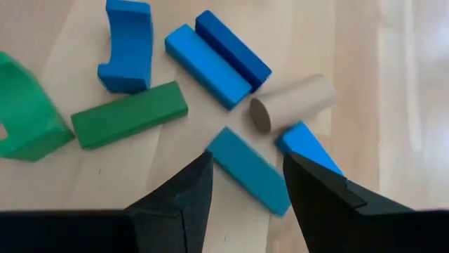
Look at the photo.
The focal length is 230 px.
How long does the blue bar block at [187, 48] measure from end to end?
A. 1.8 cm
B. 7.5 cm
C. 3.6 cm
B.

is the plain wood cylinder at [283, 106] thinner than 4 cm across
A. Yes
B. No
A.

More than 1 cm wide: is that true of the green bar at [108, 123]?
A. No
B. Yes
B.

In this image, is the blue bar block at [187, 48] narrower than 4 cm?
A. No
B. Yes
B.

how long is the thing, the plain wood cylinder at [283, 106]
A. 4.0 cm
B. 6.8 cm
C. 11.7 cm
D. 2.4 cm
B.

